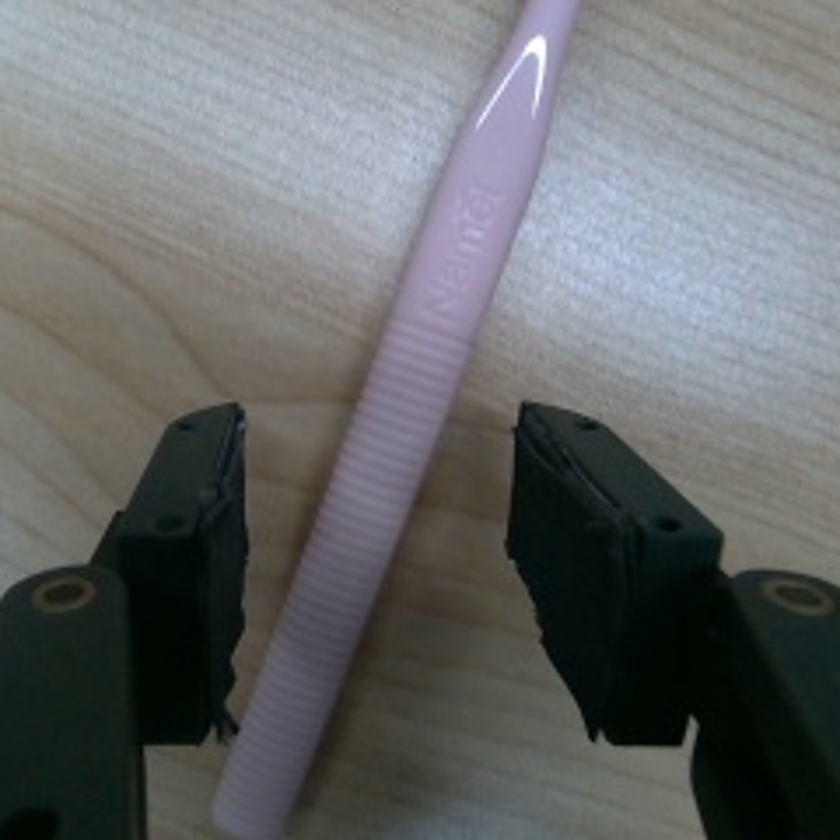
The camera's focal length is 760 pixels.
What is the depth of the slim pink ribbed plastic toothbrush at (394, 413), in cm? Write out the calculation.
Actual size: about 1.3 cm
Edge pixels: (361, 401), (440, 431)
Apparent size = sqrt((440 - 361)^2 + (431 - 401)^2) = 85 px
Depth = focal length * actual size / apparent size = 760 * 1.3 / 85 = 11.6 cm
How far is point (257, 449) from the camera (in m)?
0.121
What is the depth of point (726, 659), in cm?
6.7
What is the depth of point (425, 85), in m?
0.114
